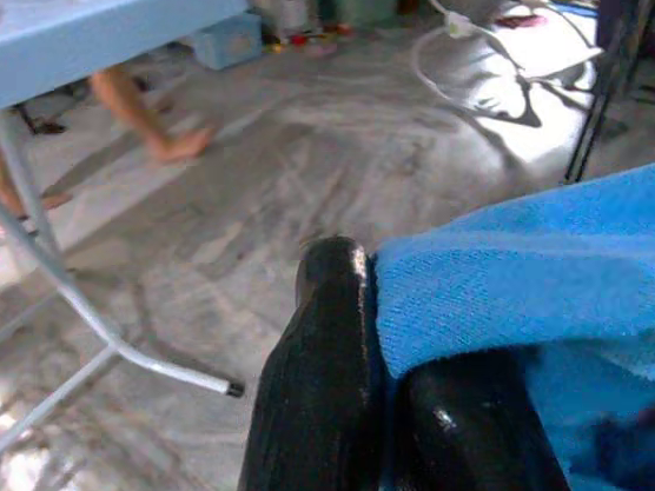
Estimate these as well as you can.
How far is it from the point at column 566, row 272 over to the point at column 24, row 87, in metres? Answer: My estimate is 0.411 metres.
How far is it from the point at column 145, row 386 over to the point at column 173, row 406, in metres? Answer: My estimate is 0.078 metres.
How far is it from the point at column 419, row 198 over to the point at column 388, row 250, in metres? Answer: My estimate is 1.255 metres.
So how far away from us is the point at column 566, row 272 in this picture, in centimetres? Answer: Maybe 6.0 centimetres.
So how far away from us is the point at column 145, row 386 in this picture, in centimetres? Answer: 92.6 centimetres or so.
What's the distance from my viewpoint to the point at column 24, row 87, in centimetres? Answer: It's roughly 35.9 centimetres from the lens.
